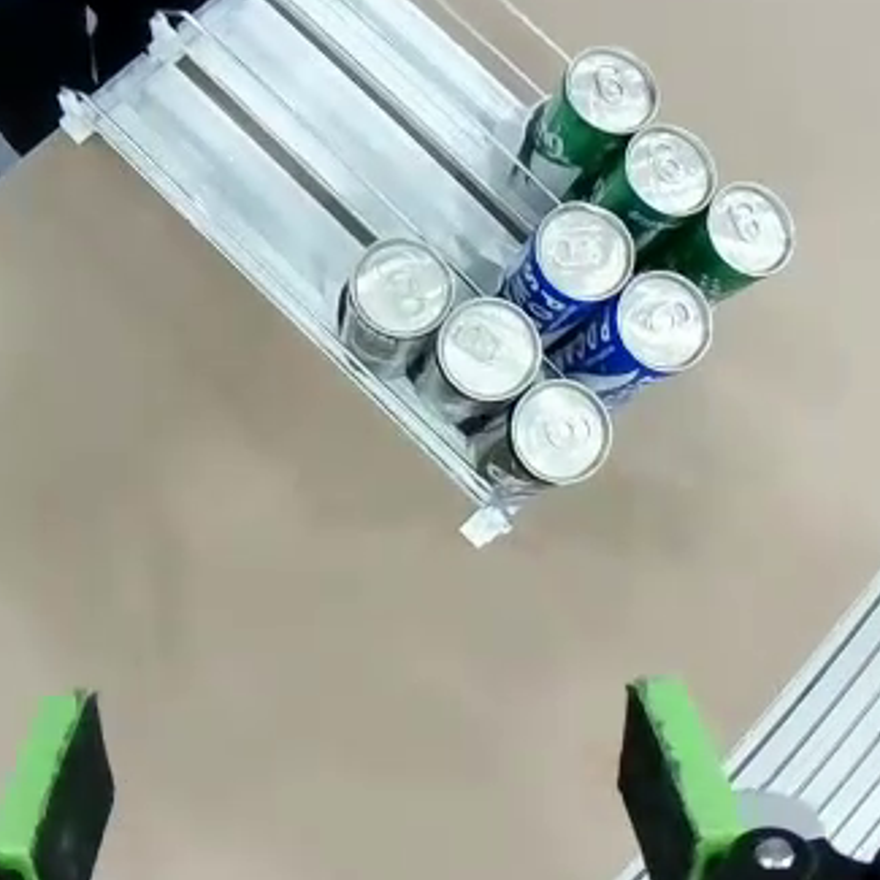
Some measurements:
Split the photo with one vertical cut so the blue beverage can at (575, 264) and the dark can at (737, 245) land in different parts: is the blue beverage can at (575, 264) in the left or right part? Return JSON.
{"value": "left"}
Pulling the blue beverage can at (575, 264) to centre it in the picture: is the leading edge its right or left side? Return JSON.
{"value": "left"}
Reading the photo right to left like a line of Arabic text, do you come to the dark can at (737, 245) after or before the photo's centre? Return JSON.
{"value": "before"}
